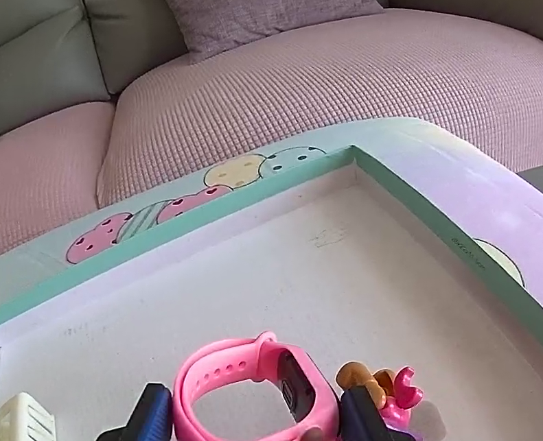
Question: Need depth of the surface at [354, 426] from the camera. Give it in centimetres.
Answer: 9.7

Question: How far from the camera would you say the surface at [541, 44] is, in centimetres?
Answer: 56.3

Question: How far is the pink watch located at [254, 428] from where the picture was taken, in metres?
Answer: 0.169

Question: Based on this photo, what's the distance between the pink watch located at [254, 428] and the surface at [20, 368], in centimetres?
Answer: 16.5

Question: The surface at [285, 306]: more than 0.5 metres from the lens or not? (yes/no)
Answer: no

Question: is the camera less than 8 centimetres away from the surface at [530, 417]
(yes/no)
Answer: no

